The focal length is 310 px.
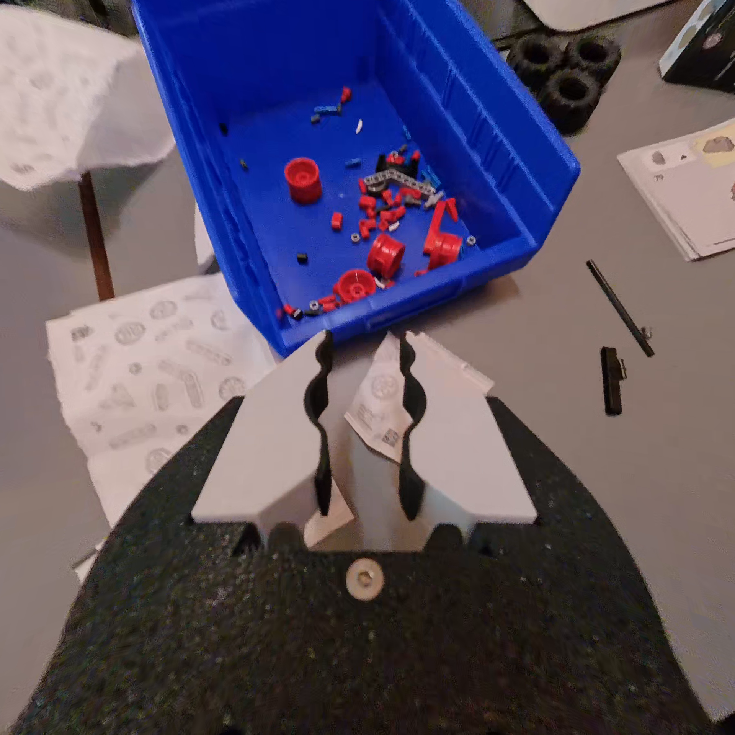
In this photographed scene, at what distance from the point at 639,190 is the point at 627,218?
1.44 inches

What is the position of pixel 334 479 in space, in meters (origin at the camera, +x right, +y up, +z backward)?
(-0.025, -0.085, -0.234)

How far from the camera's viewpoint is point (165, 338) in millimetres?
213

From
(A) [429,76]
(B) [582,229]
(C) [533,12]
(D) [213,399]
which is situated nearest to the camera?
(D) [213,399]

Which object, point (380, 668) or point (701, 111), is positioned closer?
point (380, 668)

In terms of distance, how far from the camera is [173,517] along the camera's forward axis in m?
0.062

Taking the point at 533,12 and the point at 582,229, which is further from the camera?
the point at 533,12

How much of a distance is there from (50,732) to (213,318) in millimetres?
210

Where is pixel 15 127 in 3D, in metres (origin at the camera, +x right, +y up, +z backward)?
(-0.286, 0.195, -0.251)

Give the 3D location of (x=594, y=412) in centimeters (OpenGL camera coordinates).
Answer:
(18.0, -3.5, -24.4)

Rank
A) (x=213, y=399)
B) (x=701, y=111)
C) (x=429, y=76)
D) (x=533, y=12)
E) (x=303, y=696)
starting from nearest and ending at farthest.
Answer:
(x=303, y=696), (x=213, y=399), (x=429, y=76), (x=701, y=111), (x=533, y=12)

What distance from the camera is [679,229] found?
28.4 cm

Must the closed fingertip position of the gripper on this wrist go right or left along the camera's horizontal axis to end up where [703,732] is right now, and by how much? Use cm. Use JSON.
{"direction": "right", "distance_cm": 4.3}

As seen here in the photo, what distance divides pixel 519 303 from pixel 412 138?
0.661 feet

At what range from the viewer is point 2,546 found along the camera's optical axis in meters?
0.224

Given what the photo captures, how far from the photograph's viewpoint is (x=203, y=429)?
0.271 ft

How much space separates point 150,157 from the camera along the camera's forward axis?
11.95 inches

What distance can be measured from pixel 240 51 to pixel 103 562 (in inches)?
15.57

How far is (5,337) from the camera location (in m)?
0.265

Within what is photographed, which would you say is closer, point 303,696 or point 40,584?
point 303,696

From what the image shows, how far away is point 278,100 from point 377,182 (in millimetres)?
147

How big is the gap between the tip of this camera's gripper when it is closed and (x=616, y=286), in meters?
0.257

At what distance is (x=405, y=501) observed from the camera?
7.9 centimetres

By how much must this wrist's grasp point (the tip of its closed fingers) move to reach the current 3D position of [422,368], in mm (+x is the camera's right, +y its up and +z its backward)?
(19, -15, 45)

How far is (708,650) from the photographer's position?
0.202m

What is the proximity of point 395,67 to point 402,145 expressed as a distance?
0.066 metres

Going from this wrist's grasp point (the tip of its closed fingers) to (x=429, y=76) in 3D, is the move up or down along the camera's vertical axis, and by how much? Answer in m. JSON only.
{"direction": "up", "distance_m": 0.232}
